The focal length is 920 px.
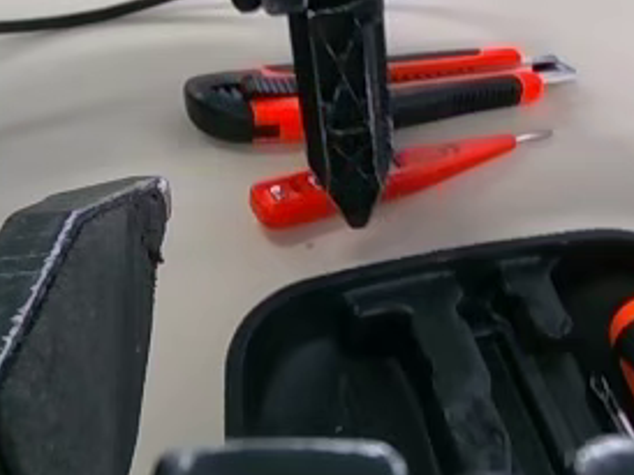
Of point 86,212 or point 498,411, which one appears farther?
point 498,411

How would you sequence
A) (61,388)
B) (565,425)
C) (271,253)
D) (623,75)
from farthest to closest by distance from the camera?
1. (623,75)
2. (271,253)
3. (565,425)
4. (61,388)

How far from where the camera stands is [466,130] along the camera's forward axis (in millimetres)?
348

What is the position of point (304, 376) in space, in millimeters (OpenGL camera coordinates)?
(-2, -36, -243)

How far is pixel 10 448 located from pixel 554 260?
8.59 inches

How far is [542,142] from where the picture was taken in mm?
342

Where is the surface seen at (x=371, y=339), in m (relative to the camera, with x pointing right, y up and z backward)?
(0.016, -0.027, -0.251)

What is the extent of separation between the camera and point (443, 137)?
13.53 inches

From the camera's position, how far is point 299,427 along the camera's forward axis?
23.3 cm

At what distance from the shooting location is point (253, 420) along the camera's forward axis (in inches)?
8.76

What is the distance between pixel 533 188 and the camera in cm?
32.2

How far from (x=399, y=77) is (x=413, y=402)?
153 mm

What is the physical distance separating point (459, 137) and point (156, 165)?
11.2 cm

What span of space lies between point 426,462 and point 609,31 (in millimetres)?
254

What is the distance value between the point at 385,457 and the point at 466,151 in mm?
286

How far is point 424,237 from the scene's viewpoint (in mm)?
304

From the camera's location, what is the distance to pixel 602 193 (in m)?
0.321

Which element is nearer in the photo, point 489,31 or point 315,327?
point 315,327

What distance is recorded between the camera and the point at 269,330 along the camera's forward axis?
0.240 m

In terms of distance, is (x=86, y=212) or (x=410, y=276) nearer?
(x=86, y=212)

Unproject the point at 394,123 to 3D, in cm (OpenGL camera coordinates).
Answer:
(3.0, 4.3, -34.3)

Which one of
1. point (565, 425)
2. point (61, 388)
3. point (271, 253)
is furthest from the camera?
point (271, 253)

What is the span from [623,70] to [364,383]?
209 mm
